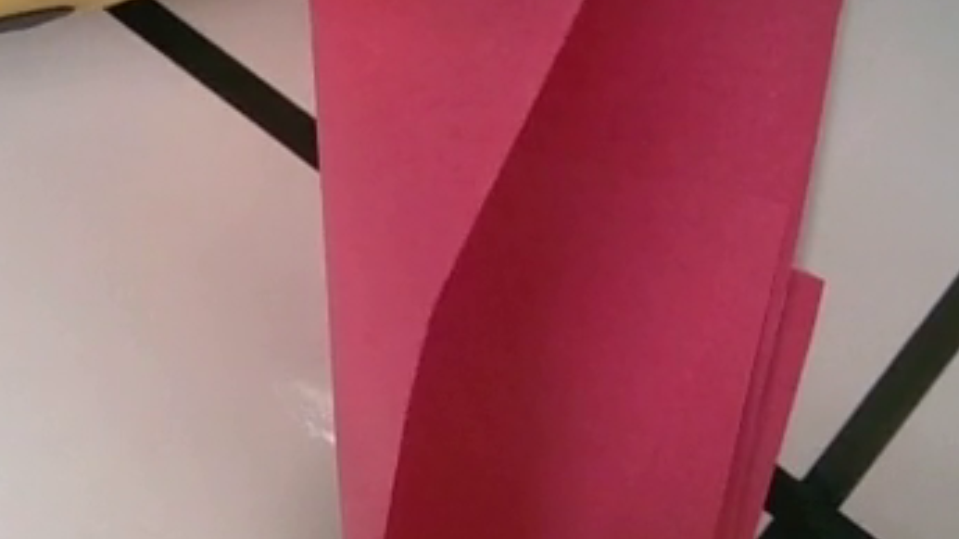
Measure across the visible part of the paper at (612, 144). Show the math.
Real size ≈ 4.5 cm
Endpoints: (321, 103), (808, 172)
Size in pixels = √((808 − 321)² + (172 − 103)²) = 492 px
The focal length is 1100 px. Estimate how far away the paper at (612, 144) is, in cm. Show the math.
Distance = focal length × real size ÷ size in pixels = 1100 × 4.5 ÷ 492 = 10.1 cm
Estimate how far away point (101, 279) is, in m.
0.108
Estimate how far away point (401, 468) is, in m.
0.098
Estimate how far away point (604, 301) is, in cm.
9.9
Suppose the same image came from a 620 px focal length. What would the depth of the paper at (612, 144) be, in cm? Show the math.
Distance = focal length × real size ÷ size in pixels = 620 × 4.5 ÷ 492 = 5.7 cm
